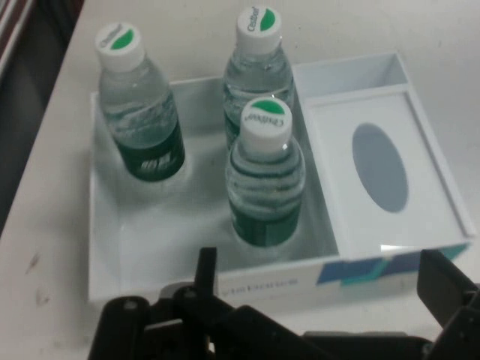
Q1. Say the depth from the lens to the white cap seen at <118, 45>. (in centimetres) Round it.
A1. Estimated at 31 cm.

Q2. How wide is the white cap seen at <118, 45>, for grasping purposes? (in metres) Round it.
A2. Maybe 0.03 m.

